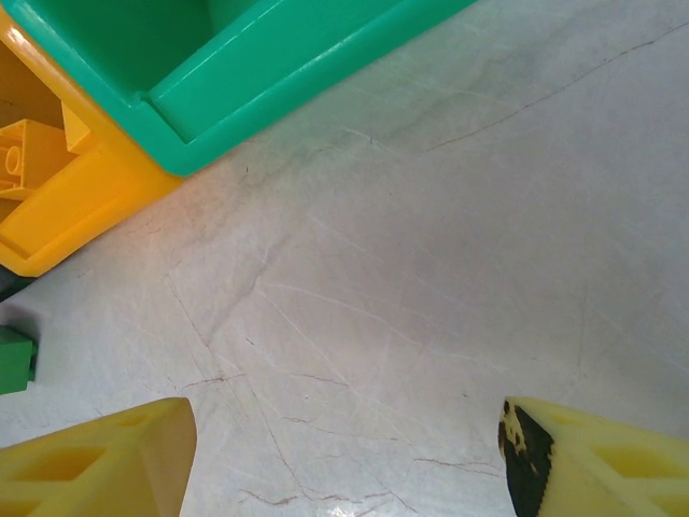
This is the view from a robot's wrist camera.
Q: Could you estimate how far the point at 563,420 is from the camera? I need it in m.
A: 0.077
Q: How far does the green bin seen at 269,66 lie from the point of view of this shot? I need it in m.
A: 0.122
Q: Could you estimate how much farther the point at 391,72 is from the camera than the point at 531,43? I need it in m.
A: 0.023
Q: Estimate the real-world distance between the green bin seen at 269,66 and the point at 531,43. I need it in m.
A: 0.075
